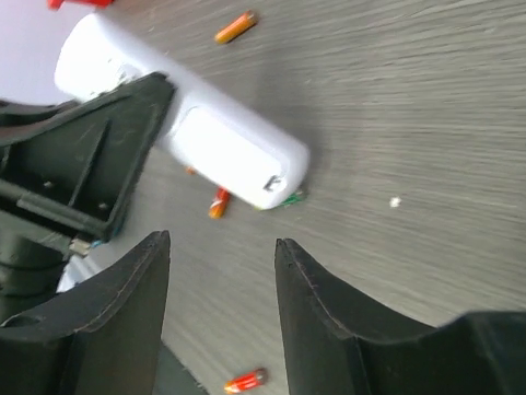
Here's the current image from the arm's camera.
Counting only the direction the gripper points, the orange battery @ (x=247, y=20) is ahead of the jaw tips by 8.0 inches.
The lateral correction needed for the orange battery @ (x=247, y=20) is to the right.
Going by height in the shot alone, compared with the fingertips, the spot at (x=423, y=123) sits higher.
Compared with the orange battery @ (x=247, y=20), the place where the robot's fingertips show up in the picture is lower.
